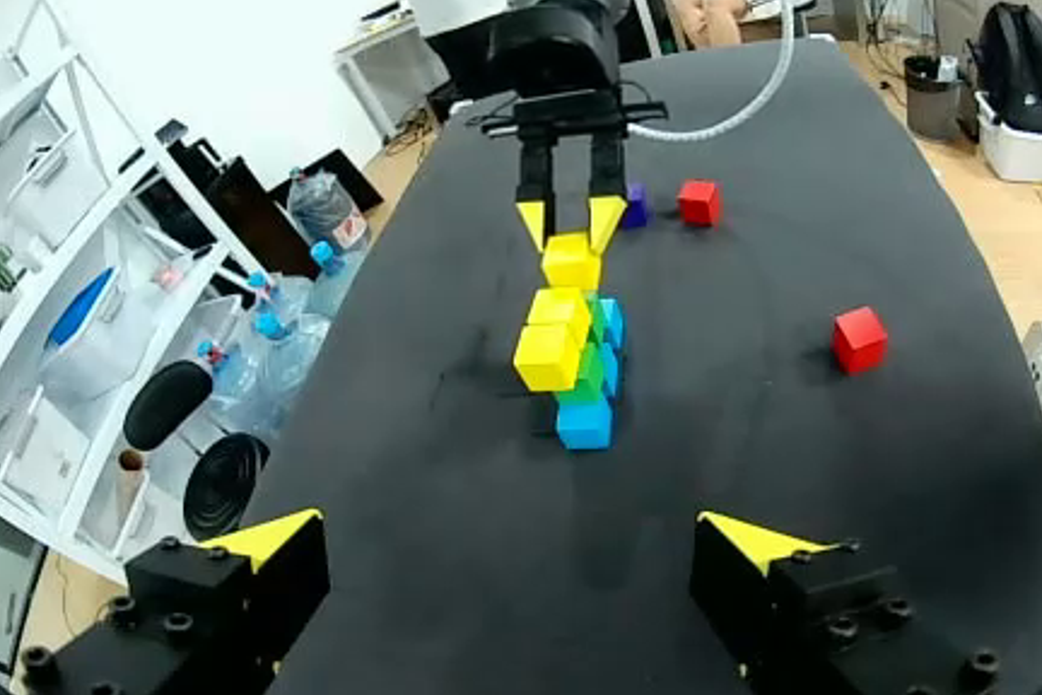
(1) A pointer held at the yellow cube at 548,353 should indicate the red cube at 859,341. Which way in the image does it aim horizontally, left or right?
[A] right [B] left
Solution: [A]
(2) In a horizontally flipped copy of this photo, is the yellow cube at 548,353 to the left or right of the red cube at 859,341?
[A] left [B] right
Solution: [B]
